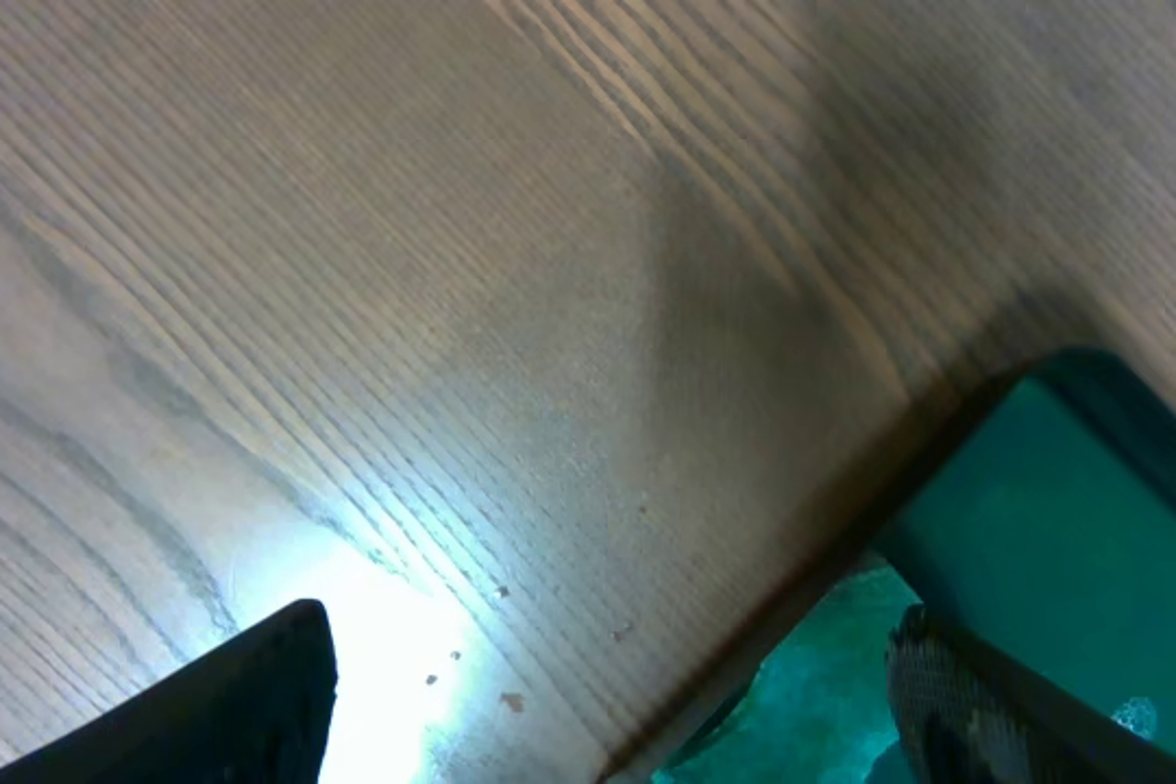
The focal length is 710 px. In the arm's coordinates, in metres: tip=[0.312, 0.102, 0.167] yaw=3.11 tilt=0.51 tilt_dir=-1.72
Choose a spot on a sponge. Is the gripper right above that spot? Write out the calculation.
Sponge: at (826, 676)
Going straight down, the gripper lands at: (579, 503)
Offset right in the picture ~ 0.087 m
Offset up in the picture ~ -0.057 m
Picture right, in the arm's axes = (cos(yaw), sin(yaw)) = (cos(3.11), sin(3.11)) = (-1.000, 0.032)
Picture up, in the arm's axes = (-sin(yaw), cos(yaw)) = (-0.032, -1.000)
Move = offset right * picture right + offset up * picture up = 0.087 * (-1.000, 0.032) + (-0.057) * (-0.032, -1.000) = (-0.085, 0.060) m
Target = tip + move = (0.312, 0.102) + (-0.085, 0.060) = (0.227, 0.162) m
Length of the move = sqrt((-0.085)**2 + 0.060**2) = 0.104 m
Lined up (within 0.02 m)? 0.104 >= 0.02, so no
